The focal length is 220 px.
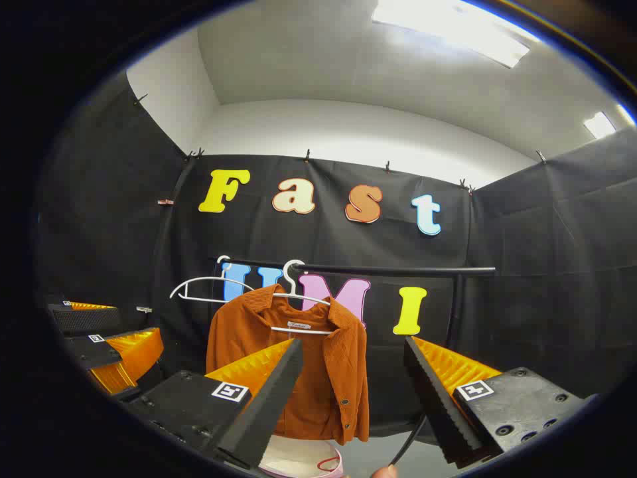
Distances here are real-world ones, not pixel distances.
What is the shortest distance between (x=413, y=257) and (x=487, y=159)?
1992 millimetres

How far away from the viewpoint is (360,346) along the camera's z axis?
1.534 feet

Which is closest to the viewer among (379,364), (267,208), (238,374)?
(238,374)

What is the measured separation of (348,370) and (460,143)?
8.544 ft

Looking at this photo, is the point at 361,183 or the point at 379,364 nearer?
the point at 379,364

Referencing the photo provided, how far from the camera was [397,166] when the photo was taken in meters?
1.321

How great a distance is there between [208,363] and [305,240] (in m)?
0.792

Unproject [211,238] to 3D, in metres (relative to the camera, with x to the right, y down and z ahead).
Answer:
(-0.579, -0.005, 1.040)

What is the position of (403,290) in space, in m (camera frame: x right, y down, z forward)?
(0.420, 0.296, 0.981)

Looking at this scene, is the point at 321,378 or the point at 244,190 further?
the point at 244,190

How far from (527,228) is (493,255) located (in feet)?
0.929

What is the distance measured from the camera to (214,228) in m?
1.058

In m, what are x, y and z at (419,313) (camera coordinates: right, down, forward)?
(0.505, 0.435, 0.943)

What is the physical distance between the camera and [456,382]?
0.207 ft

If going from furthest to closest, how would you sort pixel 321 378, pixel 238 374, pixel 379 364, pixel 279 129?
pixel 279 129, pixel 379 364, pixel 321 378, pixel 238 374

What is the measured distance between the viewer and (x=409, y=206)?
1.166 meters

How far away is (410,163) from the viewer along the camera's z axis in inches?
56.48

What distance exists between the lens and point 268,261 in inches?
40.21

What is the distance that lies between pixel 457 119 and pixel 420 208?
1.954 metres

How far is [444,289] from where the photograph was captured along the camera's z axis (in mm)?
988

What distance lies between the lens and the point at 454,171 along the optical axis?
1516mm

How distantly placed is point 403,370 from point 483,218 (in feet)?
3.862

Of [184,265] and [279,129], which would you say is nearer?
[184,265]
